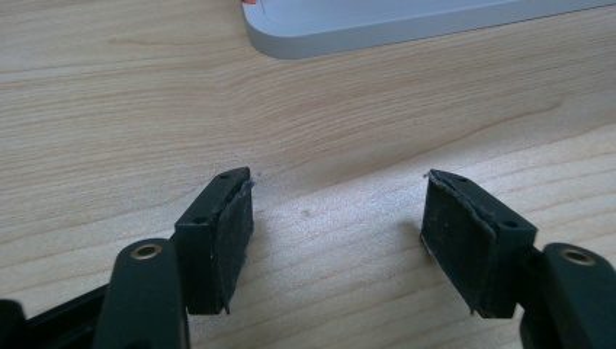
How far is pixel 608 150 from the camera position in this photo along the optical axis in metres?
0.12

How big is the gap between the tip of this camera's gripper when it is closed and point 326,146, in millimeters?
23

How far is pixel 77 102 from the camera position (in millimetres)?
138

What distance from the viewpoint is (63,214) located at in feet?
0.37

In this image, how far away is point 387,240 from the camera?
0.350 ft

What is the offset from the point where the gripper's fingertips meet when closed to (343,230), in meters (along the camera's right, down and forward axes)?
(0.003, 0.012, -0.005)

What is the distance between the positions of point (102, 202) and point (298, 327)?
0.08 metres

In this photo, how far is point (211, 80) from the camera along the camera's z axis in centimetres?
14.4

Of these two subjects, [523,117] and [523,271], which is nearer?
[523,271]

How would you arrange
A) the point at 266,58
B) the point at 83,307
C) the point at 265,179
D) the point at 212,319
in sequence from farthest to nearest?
the point at 266,58, the point at 265,179, the point at 212,319, the point at 83,307

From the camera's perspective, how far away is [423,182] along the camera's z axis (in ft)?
0.39

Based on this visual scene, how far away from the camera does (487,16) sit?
0.16 m

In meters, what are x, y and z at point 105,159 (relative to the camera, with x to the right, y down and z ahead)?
(-0.080, -0.006, 0.123)

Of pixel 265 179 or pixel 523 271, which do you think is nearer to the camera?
pixel 523 271

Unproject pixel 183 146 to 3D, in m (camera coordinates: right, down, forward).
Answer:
(-0.050, -0.012, 0.126)

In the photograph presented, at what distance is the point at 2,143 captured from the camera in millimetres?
127

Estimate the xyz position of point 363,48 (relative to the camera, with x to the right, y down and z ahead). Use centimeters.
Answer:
(2.7, -6.2, 15.5)

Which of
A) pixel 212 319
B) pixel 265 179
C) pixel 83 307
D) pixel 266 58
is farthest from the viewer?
pixel 266 58

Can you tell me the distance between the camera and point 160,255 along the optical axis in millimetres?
63

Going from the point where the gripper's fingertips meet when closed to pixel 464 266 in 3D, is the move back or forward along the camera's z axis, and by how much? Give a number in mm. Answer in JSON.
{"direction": "back", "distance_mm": 39}

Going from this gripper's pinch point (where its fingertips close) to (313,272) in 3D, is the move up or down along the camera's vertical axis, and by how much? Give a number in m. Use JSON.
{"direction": "down", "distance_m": 0.024}

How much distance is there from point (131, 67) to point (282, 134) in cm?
8.3

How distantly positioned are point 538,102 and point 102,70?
0.654ft

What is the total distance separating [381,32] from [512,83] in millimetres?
65

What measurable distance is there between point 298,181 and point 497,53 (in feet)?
0.39

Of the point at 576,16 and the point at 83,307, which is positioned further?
the point at 576,16
